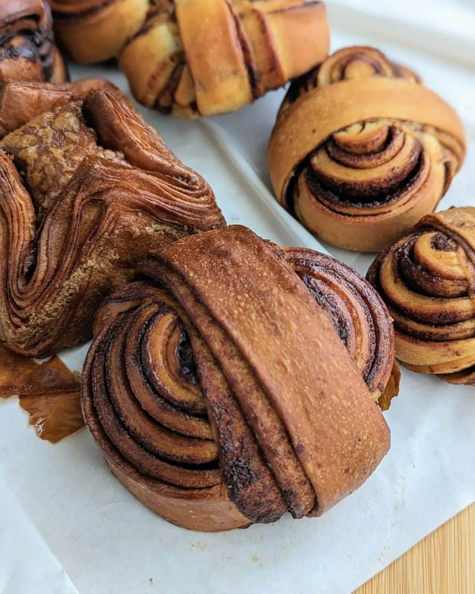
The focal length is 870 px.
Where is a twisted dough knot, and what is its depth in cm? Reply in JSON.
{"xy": [241, 381], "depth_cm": 26.8}
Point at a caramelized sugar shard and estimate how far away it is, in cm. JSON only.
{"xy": [390, 389], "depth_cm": 33.5}
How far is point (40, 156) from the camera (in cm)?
31.6
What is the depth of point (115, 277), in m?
0.33
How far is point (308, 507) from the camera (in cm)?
28.1
